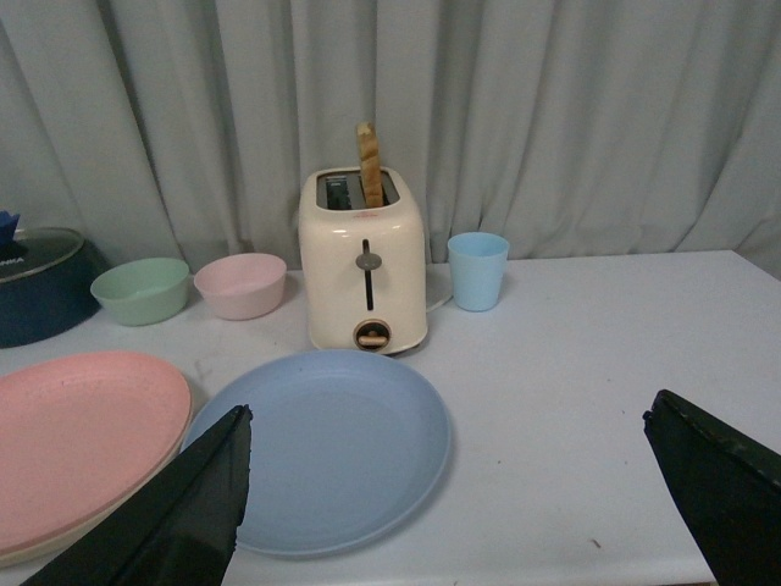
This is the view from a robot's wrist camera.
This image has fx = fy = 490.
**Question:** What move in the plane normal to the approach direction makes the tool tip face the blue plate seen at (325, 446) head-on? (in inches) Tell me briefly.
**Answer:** Approximately 2.7 inches to the left and 10.3 inches down.

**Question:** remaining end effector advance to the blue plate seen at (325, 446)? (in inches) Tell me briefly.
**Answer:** 9.2 inches or so.

